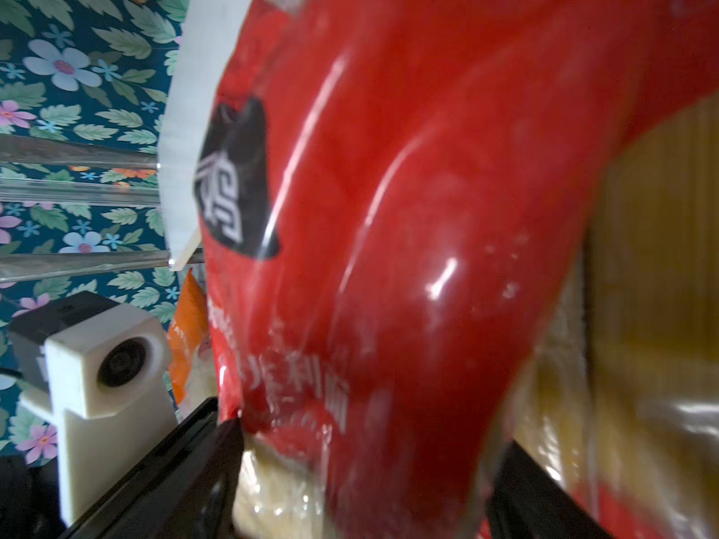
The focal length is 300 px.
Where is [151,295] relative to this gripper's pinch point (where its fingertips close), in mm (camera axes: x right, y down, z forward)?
(-537, 15, 680)

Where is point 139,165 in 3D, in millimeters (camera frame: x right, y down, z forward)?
(-361, -162, 483)

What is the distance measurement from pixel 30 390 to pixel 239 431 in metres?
0.093

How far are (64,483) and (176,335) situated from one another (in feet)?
1.595

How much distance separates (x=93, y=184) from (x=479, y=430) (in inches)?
38.59

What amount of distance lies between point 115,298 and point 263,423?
85.6 centimetres

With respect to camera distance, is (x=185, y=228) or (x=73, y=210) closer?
(x=185, y=228)

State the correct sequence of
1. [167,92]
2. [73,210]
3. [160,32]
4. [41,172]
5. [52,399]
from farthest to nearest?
[73,210], [41,172], [167,92], [160,32], [52,399]

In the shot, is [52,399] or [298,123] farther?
[52,399]

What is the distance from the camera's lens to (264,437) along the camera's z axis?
8.9 centimetres

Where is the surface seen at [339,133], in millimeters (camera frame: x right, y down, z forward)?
(-4, -24, 55)

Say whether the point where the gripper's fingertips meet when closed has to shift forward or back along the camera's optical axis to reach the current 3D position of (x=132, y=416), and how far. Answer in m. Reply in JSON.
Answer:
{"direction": "forward", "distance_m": 0.038}

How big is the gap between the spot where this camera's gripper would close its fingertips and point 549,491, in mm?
52

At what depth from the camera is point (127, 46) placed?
0.464 m

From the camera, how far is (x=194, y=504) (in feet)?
0.230

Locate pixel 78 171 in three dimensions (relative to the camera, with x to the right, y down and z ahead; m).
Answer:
(-0.651, -0.214, 0.682)

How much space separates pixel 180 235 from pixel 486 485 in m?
0.452

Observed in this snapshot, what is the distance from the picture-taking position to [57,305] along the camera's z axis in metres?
0.122

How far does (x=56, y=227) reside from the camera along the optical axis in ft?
2.282

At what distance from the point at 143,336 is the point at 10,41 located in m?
0.609

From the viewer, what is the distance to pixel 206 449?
3.00 inches

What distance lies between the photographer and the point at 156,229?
0.824 m

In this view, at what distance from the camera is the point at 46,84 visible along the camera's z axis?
48.4cm

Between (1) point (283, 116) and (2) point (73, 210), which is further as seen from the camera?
(2) point (73, 210)

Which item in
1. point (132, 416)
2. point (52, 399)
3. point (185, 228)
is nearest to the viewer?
point (52, 399)

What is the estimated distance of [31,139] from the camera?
0.406 m

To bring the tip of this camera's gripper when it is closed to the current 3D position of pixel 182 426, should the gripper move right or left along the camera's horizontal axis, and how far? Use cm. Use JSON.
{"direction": "left", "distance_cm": 9.4}
